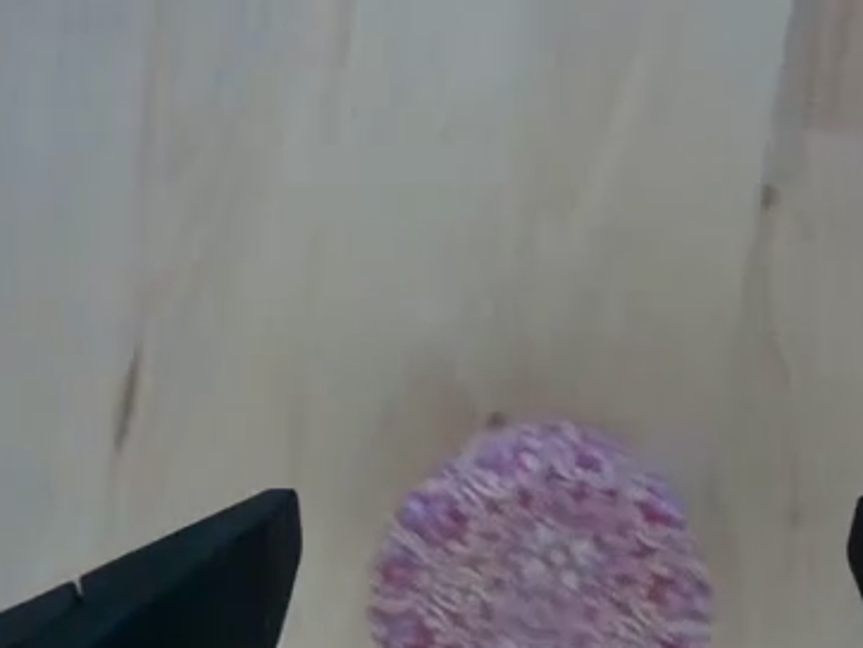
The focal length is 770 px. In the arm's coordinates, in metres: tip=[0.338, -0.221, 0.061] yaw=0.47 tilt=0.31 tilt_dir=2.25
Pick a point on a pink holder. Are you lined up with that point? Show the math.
Pink holder: pixel (542, 592)
Where the gripper would land: (569, 495)
Error right in the image ≈ -0.005 m
Error up in the image ≈ -0.017 m
Image right, in the arm's axes = (cos(yaw), sin(yaw)) = (cos(0.47), sin(0.47)) = (0.892, 0.453)
Image up, in the arm's axes = (-sin(yaw), cos(yaw)) = (-0.453, 0.892)
Move = error right × image right + error up × image up = -0.005 × (0.892, 0.453) + (-0.017) × (-0.453, 0.892) = (0.003, -0.017) m
New position = tip + move = (0.338, -0.221) + (0.003, -0.017) = (0.341, -0.238) m
Distance to move = √(0.003² + (-0.017)²) = 0.017 m
Lined up (within 0.02 m)? 0.017 < 0.02, so yes
